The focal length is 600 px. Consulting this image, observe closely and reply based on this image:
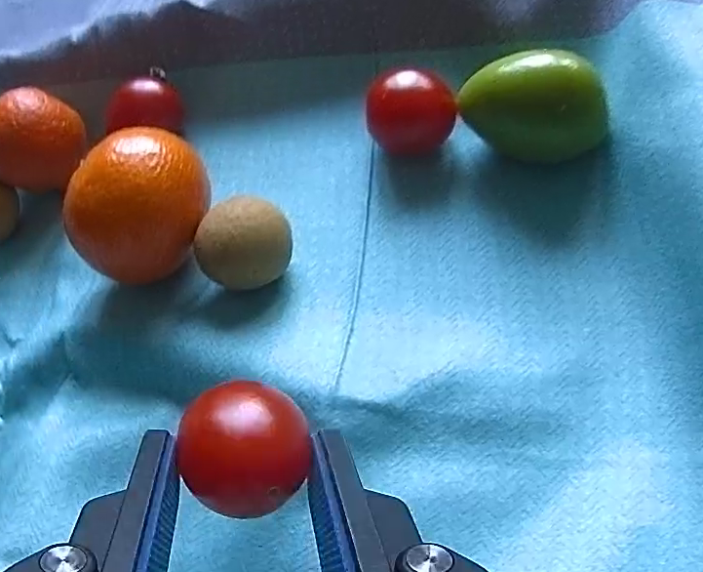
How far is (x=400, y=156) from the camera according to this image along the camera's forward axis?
18.8 cm

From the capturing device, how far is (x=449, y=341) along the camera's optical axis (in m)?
0.15

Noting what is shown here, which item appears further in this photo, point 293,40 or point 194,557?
point 293,40

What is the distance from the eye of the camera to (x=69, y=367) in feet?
0.55

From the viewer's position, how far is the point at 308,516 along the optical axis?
139 millimetres

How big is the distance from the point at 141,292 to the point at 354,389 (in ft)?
0.24

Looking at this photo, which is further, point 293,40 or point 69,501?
point 293,40

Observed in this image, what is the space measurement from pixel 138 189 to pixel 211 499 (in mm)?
85

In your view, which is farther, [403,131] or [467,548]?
[403,131]

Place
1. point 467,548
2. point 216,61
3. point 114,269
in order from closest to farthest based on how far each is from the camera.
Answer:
point 467,548
point 114,269
point 216,61

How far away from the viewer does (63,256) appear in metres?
0.19

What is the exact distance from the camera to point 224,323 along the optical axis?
16.6 centimetres

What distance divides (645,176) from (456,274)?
62 mm

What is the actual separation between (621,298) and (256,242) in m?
0.10

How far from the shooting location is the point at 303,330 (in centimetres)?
16.2

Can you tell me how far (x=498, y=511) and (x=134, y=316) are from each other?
0.379ft

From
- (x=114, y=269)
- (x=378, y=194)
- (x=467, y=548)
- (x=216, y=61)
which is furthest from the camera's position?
(x=216, y=61)

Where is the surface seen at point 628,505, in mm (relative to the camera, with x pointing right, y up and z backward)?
(66, -49, -123)

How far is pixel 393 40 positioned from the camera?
0.647ft

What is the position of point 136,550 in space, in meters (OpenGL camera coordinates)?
(-0.030, -0.039, -0.078)

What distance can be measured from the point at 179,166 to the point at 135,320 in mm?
48

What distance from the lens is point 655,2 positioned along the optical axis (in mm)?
159

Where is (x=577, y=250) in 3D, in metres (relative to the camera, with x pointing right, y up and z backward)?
(0.064, 0.010, -0.161)
